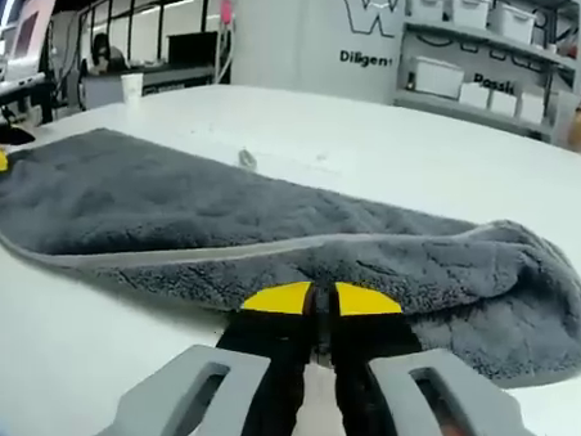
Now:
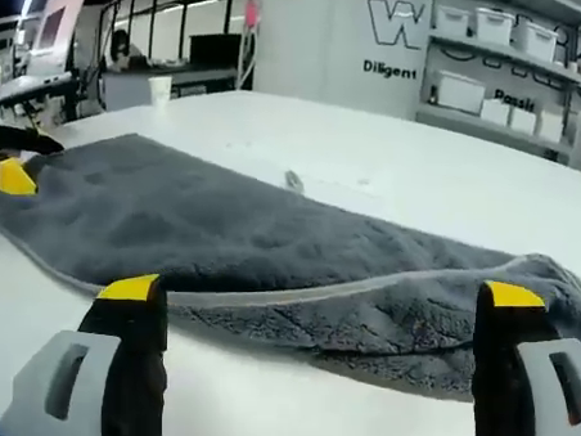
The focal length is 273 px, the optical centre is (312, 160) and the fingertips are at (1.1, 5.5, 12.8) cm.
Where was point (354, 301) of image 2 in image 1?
[271, 261]
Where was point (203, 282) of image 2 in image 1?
[133, 244]
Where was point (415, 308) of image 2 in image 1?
[342, 270]
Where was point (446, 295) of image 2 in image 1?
[383, 258]
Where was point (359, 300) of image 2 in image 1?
[277, 260]
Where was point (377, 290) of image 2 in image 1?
[299, 250]
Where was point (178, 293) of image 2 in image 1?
[108, 255]
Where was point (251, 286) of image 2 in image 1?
[173, 246]
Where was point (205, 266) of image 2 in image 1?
[133, 229]
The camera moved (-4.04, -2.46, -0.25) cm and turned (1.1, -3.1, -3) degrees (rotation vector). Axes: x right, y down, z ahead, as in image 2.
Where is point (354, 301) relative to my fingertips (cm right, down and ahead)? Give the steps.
Same point in image 1: (271, 261)
Lens distortion: too large to triangulate
Estimated depth ~ 13.9 cm
Right of the camera ~ 2.4 cm
Down from the camera ~ 8.0 cm
Offset = (right, down, depth) - fingertips = (2.4, 8.0, 13.9) - (1.1, 5.5, 12.8) = (1.3, 2.5, 1.1) cm
Is that point where the fingertips would close? no
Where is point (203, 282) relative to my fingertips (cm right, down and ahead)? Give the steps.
Same point in image 1: (133, 244)
Lens distortion: too large to triangulate
Estimated depth ~ 14.1 cm
Right of the camera ~ -6.5 cm
Down from the camera ~ 7.2 cm
Offset = (right, down, depth) - fingertips = (-6.5, 7.2, 14.1) - (1.1, 5.5, 12.8) = (-7.6, 1.7, 1.3) cm
Is that point where the fingertips would close? no
